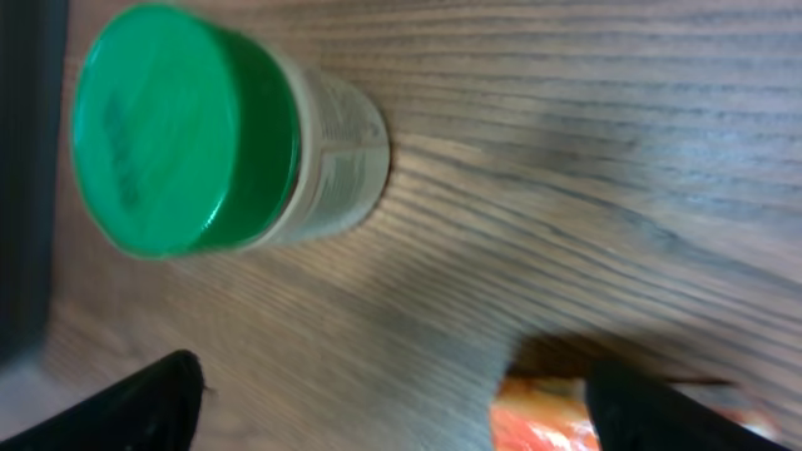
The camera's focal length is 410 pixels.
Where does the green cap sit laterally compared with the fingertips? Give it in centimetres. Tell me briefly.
Probably 5.0cm left.

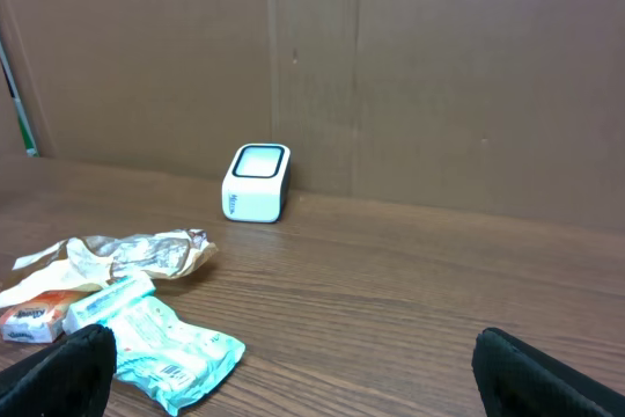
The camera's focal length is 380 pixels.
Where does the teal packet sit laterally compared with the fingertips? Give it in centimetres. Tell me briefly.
Probably 9.5cm left.

